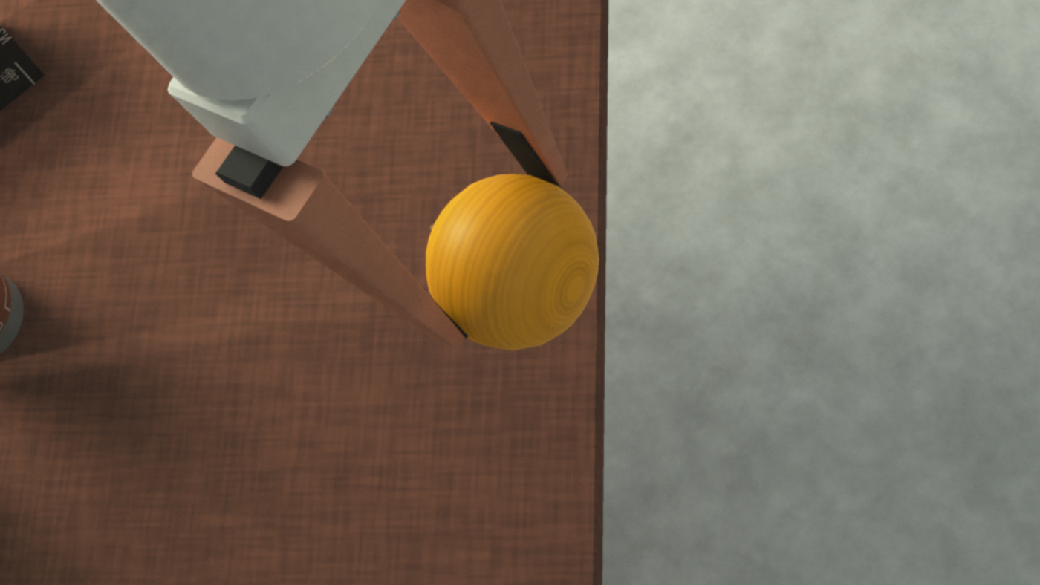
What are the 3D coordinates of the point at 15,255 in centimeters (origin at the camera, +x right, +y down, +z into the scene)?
(-30.7, -2.2, 89.1)

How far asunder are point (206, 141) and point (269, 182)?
518 millimetres

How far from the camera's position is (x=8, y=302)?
858 mm

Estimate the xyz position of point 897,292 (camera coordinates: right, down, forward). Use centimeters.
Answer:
(42.4, 0.0, 164.3)

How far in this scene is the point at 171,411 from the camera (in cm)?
83.5

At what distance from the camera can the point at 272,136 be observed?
38.3cm

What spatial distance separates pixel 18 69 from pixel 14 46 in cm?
2.0

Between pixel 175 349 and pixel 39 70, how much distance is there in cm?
22.0

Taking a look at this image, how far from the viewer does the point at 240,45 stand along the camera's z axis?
1.165 ft

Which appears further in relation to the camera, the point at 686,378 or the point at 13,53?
the point at 686,378

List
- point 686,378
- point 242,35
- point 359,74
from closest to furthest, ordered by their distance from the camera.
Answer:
point 242,35, point 359,74, point 686,378

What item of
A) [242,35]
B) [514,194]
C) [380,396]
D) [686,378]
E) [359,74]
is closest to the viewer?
[242,35]

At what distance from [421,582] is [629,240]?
0.987 meters

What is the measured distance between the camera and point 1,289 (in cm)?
85.1

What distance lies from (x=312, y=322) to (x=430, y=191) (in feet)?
0.340

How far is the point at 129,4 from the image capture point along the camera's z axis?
34.4 cm

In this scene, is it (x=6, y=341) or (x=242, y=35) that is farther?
(x=6, y=341)

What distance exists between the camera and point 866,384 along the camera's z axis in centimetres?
160.9

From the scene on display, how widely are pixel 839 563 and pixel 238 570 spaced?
90.3cm

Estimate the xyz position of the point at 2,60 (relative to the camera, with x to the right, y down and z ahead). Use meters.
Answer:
(-0.320, -0.143, 0.905)

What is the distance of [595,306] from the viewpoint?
818 mm

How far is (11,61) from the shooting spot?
91.0 centimetres
